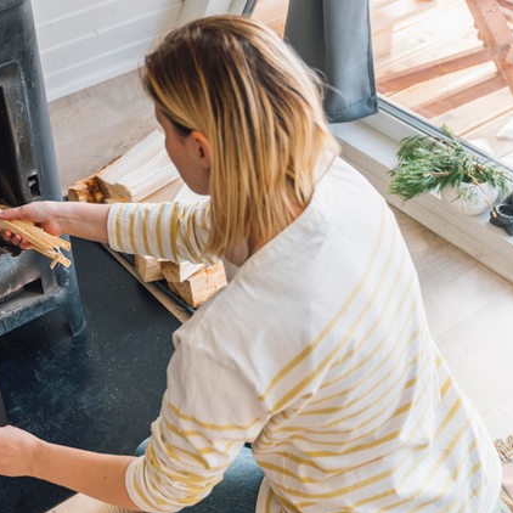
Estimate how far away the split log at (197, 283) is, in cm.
196.3
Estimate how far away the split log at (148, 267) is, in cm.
201.4
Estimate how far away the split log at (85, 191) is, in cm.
213.5
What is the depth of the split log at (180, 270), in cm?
192.7
